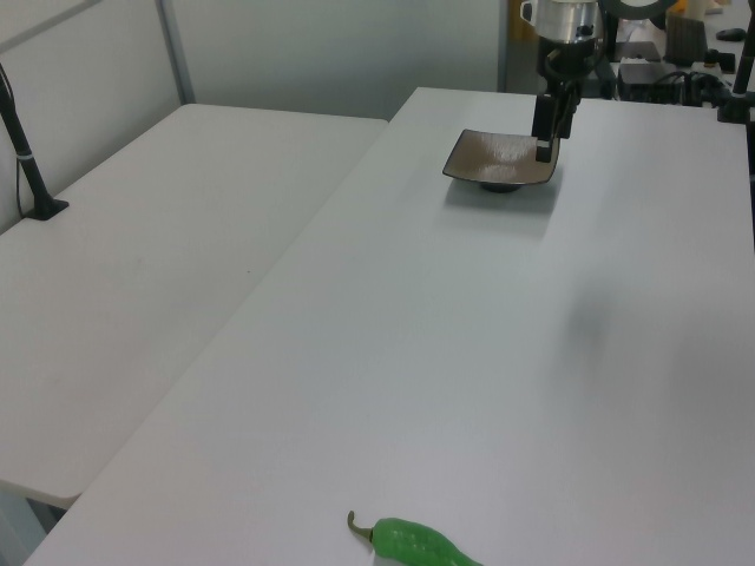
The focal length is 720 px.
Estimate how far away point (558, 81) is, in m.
0.98
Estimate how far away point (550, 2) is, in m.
0.93
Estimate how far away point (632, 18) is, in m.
0.84
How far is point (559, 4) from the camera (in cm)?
92.1
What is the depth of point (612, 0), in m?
0.82
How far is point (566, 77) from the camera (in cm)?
97.5
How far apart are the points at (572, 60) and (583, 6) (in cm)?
7.2
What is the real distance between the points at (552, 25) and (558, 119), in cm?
12.9
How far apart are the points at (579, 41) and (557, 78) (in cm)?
5.4
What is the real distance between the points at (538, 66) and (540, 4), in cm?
8.5
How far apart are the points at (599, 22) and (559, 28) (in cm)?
5.6
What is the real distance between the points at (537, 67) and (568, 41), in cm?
5.9
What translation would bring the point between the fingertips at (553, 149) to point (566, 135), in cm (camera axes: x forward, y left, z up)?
2.5, -2.6, 2.6
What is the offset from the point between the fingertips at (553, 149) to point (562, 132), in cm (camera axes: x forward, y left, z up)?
2.7, -1.9, 3.0
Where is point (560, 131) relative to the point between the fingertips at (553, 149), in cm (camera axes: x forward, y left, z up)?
2.7, -1.7, 3.2
